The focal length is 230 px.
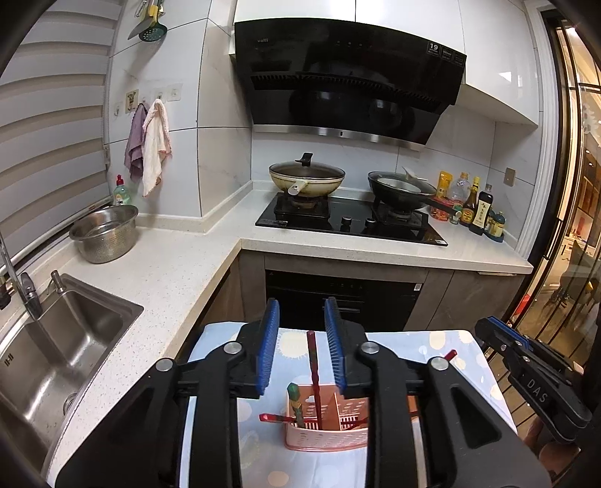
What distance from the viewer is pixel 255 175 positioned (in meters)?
1.235

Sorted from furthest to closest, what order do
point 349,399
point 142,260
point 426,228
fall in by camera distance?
point 426,228, point 142,260, point 349,399

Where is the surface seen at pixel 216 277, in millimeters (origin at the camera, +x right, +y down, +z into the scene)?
(-219, 88, 568)

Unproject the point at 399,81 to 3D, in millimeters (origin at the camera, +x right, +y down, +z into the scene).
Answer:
(377, -621, 663)

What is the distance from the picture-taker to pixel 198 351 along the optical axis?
40.8 cm

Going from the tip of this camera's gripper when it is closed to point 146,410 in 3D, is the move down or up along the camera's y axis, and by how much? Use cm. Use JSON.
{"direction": "down", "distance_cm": 1.9}

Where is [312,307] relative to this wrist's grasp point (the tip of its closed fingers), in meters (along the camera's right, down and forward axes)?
(0.045, 0.211, 0.741)

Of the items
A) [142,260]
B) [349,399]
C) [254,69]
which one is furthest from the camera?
[254,69]

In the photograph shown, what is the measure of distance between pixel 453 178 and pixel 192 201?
1.340 metres

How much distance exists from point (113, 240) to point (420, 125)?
1.314 m

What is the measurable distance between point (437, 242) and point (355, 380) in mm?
901

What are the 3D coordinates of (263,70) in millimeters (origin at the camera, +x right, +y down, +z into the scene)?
(-145, -669, 700)

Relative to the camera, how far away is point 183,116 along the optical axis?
0.573 m

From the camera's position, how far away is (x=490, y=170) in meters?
1.020

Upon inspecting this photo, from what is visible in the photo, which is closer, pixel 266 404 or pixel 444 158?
pixel 266 404

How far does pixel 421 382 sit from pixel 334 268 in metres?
0.716

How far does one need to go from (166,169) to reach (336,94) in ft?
2.480

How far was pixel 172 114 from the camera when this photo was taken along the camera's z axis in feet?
1.865

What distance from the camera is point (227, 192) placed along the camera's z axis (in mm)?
935

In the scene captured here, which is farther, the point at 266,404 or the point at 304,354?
the point at 304,354

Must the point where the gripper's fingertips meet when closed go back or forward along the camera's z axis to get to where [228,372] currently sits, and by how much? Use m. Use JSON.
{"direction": "back", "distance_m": 0.063}

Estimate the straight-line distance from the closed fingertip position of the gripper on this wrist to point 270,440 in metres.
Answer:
0.309

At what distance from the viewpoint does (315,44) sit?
1.967 feet

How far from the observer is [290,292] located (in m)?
0.846

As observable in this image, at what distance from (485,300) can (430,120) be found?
87.8cm

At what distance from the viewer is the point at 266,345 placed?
0.084 metres

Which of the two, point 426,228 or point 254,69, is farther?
point 426,228
